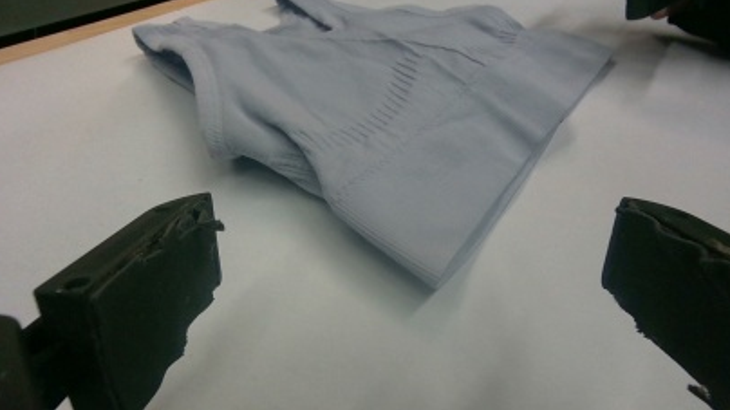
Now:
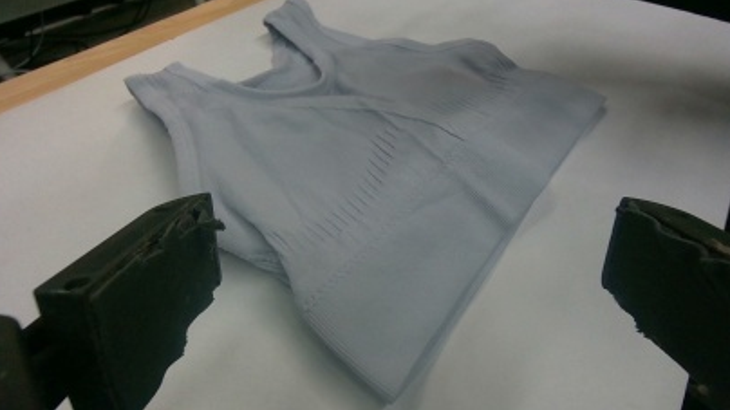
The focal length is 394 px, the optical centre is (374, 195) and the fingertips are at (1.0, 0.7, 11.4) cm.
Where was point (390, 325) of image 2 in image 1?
[426, 220]
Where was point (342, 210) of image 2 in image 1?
[367, 121]
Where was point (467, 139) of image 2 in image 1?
[489, 65]
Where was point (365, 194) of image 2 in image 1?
[389, 109]
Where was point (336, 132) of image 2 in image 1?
[356, 59]
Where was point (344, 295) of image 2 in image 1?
[377, 188]
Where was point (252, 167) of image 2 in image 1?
[271, 82]
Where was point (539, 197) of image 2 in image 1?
[561, 125]
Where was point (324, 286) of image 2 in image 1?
[355, 178]
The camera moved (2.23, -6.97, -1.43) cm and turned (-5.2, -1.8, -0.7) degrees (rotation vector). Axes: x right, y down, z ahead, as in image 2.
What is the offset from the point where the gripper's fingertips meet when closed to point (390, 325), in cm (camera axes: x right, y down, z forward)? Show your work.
In image 1: (426, 220)
Lens distortion: small
Without the rotation = (426, 220) rotated by (5.2, 1.8, 0.7) degrees = (438, 185)
Parallax in y = 185 - 325 = -140 px
Pixels from centre = 185 - 195 = -10 px
Depth = (focal length * move down - pixels from centre * move ahead) / parallax = (394 * (-6.97) - (-10) * (-1.43)) / (-140) = (-2746.18 - 14.3) / (-140) = -2760.48 / (-140) = 19.7 cm
Right of the camera = (x - centre x) * depth / focal length = (390 - 374) * 19.7 / 394 = 0.8 cm
Down from the camera = (y - centre y) * depth / focal length = (325 - 195) * 19.7 / 394 = 6.5 cm
Offset = (right, down, depth) - fingertips = (0.8, 6.5, 19.7) - (1.0, 0.7, 11.4) = (-0.2, 5.8, 8.3) cm
Would the fingertips close on that exact spot? no
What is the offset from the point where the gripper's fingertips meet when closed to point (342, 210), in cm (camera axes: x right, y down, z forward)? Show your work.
In image 1: (367, 121)
Lens distortion: small
Without the rotation = (367, 121) rotated by (5.2, 1.8, 0.7) degrees = (381, 83)
Parallax in y = 83 - 210 = -127 px
Pixels from centre = 83 - 195 = -112 px
Depth = (focal length * move down - pixels from centre * move ahead) / parallax = (394 * (-6.97) - (-112) * (-1.43)) / (-127) = (-2746.18 - 160.16) / (-127) = -2906.34 / (-127) = 22.9 cm
Right of the camera = (x - centre x) * depth / focal length = (342 - 374) * 22.9 / 394 = -1.9 cm
Down from the camera = (y - centre y) * depth / focal length = (210 - 195) * 22.9 / 394 = 0.9 cm
Offset = (right, down, depth) - fingertips = (-1.9, 0.9, 22.9) - (1.0, 0.7, 11.4) = (-2.9, 0.2, 11.5) cm
Would the fingertips close on that exact spot? no
